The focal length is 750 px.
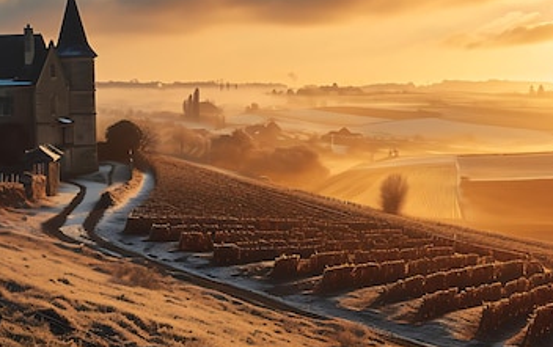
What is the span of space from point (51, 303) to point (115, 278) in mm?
9272

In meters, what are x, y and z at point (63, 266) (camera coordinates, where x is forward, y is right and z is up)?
(23.36, -6.76, -2.94)

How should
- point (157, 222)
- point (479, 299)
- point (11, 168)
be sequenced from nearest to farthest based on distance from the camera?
point (479, 299) < point (157, 222) < point (11, 168)

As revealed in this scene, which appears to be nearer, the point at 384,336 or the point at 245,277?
the point at 384,336

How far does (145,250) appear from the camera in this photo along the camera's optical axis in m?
35.2

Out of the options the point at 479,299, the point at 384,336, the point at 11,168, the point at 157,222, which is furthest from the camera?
the point at 11,168

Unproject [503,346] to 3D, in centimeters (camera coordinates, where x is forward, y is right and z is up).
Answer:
(2505, 755, -577)

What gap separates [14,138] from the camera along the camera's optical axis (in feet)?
183

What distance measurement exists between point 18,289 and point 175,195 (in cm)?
4206

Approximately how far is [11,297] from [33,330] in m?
2.41

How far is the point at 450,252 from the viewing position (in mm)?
42311

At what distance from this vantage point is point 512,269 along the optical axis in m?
38.9

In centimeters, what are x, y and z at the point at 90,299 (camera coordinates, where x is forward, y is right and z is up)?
(1643, -416, -281)

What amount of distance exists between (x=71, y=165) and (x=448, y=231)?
30.9 m

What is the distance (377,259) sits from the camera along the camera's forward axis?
37189 mm

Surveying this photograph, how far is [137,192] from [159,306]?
39.9 meters

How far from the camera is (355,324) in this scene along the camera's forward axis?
24.3 meters

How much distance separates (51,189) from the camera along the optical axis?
50456mm

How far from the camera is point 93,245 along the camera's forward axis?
3376 cm

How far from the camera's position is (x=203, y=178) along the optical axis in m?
71.4

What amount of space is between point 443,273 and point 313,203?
30.3m

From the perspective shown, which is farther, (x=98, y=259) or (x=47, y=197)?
(x=47, y=197)

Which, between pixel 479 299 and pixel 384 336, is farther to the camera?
pixel 479 299
